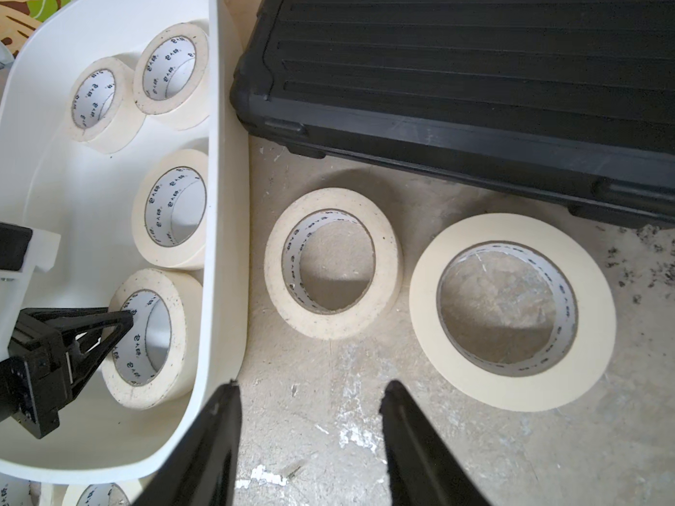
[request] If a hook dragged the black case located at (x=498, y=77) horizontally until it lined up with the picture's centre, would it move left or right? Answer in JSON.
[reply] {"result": "left"}
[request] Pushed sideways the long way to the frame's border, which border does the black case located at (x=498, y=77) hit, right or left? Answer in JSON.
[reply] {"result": "left"}
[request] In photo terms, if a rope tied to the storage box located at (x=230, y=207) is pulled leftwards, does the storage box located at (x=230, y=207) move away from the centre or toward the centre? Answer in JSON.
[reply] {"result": "away from the centre"}
